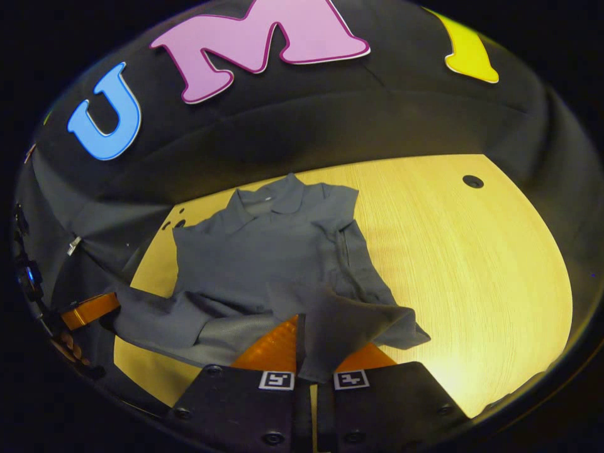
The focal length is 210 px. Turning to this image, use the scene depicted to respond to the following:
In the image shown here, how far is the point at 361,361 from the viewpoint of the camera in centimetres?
7.7

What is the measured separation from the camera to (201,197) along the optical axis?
66.4 centimetres

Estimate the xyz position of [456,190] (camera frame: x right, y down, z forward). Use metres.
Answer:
(0.348, -0.096, 0.354)

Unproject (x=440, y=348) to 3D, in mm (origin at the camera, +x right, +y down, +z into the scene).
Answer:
(183, 183, 172)

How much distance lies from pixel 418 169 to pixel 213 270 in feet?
1.81

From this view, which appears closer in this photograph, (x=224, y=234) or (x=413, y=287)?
(x=413, y=287)

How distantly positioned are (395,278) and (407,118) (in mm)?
386

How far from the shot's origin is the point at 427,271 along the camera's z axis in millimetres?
263

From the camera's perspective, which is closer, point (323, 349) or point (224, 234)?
point (323, 349)

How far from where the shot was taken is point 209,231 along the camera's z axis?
492 mm

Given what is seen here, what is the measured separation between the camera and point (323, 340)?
101 mm

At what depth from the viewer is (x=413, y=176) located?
430 millimetres

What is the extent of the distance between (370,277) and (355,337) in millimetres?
186

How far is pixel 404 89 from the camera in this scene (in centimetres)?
27.8

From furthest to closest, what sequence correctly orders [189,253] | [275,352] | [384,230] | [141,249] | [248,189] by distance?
[141,249]
[248,189]
[189,253]
[384,230]
[275,352]

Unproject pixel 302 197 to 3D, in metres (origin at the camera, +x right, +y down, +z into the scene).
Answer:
(0.002, -0.080, 0.480)

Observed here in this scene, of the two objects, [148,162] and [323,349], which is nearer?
[323,349]

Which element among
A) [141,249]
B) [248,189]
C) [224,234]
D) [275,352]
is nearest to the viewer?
[275,352]

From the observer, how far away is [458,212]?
0.31 meters

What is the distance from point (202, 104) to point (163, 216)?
0.58 metres

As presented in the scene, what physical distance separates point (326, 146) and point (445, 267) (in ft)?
1.27

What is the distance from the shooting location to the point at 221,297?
1.011ft

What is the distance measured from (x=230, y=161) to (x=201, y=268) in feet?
1.03
